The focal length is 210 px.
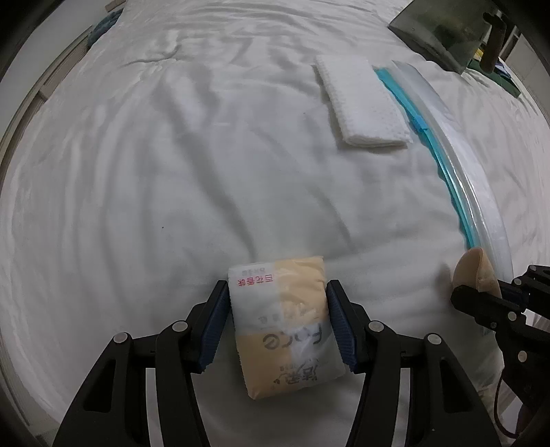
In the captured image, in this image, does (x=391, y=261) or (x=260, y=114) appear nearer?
(x=391, y=261)

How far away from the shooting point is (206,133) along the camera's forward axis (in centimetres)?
13.1

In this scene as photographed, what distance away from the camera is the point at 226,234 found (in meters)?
0.117

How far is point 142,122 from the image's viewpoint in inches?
5.29

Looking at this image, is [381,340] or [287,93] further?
[287,93]

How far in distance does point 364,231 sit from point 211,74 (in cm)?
18.3

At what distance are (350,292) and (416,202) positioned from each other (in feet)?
0.251

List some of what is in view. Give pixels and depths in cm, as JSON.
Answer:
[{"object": "white bed sheet", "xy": [172, 172], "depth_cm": 12.5}]

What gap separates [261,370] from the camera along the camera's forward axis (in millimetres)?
85

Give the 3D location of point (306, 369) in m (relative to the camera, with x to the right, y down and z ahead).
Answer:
(0.015, 0.066, 0.088)

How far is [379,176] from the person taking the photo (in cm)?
12.4

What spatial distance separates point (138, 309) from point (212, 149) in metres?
0.114

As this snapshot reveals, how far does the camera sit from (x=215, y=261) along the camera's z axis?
4.50 inches

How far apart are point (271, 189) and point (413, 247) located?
0.096 meters

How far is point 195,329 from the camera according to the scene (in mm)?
74

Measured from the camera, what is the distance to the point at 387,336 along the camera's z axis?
0.066 metres

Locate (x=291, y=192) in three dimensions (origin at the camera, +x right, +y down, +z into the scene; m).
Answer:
(0.009, -0.025, 0.123)

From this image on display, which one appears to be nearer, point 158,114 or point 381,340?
point 381,340
